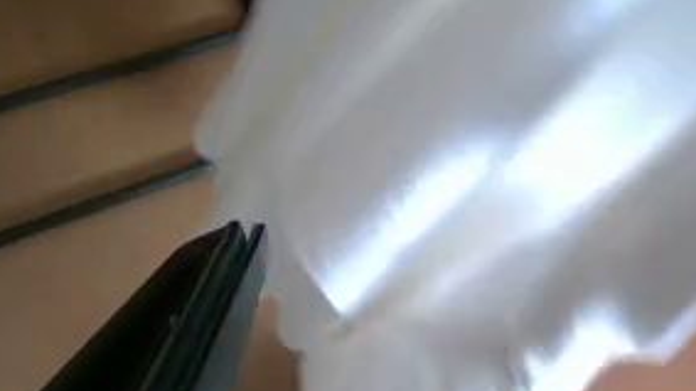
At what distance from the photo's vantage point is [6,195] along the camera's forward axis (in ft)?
3.718

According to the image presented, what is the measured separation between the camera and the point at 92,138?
1164mm

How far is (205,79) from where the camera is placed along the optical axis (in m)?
1.199

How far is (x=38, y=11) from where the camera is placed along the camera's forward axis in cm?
118.9

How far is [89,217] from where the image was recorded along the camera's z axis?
1.144 meters

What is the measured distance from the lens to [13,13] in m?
1.183

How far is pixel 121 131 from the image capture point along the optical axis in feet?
3.845

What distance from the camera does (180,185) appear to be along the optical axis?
116.9 centimetres

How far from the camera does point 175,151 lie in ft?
3.859
